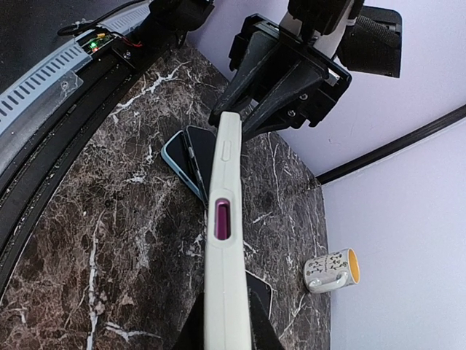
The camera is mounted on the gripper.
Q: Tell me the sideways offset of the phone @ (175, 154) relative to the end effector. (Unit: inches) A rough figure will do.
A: 3 inches left, roughly.
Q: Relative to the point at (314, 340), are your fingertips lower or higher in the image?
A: The fingertips are higher in the image.
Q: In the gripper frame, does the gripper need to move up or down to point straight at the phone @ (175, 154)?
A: Move down.
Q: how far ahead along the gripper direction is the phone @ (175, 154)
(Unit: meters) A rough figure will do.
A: 0.29 meters.
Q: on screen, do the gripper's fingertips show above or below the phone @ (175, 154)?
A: In the camera image, the gripper's fingertips are below the phone @ (175, 154).
